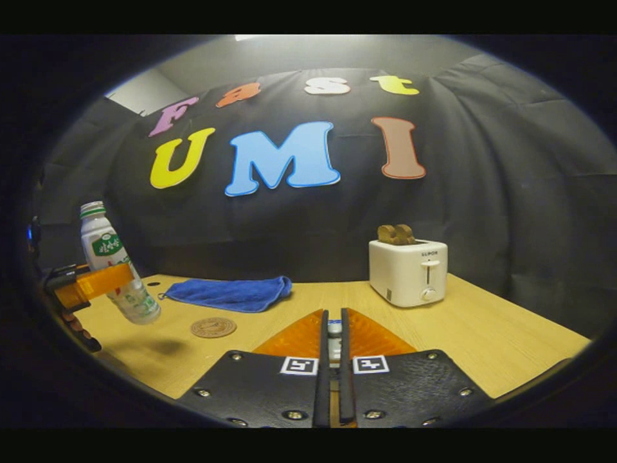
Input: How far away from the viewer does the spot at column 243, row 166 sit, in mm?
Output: 588 millimetres
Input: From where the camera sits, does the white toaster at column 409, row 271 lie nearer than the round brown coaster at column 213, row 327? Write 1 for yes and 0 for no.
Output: 0
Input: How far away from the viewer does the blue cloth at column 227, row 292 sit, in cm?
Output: 44.9 centimetres
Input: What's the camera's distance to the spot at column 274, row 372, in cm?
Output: 5.6 centimetres
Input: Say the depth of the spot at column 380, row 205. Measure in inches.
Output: 22.1 inches
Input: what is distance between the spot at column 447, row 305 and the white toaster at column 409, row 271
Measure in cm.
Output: 14.2 centimetres
